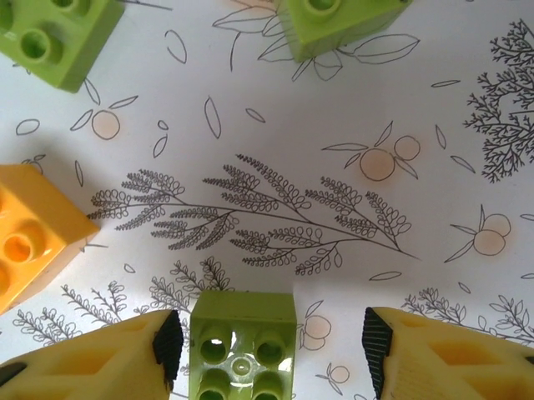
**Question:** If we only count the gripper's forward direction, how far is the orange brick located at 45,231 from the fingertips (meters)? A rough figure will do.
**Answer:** Roughly 0.01m.

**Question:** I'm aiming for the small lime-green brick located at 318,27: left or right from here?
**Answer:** Right.

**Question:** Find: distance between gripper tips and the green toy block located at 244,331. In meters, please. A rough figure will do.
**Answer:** Roughly 0.01m.

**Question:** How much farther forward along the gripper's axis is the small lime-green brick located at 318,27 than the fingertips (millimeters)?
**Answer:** Roughly 25mm.

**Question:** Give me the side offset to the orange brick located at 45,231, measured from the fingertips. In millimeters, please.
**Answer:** Left by 64mm.

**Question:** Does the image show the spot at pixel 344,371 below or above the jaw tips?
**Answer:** Below.

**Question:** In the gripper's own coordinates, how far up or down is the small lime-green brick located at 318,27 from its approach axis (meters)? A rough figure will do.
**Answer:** Up by 0.08m.

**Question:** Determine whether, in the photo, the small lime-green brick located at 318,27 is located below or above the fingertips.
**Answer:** Above.

